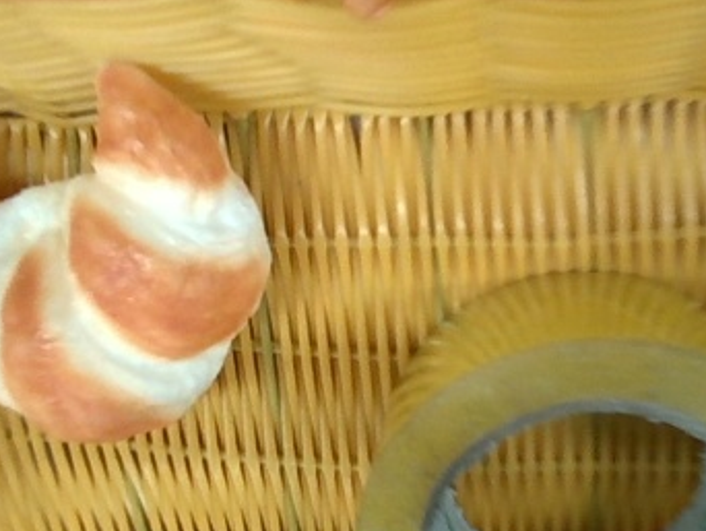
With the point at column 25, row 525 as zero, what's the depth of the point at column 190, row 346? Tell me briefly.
Just about -7.0 cm.

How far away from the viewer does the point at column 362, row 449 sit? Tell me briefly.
Roughly 23.4 cm.

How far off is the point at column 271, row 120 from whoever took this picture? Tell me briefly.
21.0 cm from the camera.

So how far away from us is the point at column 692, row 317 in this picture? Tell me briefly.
Roughly 19.0 cm from the viewpoint.

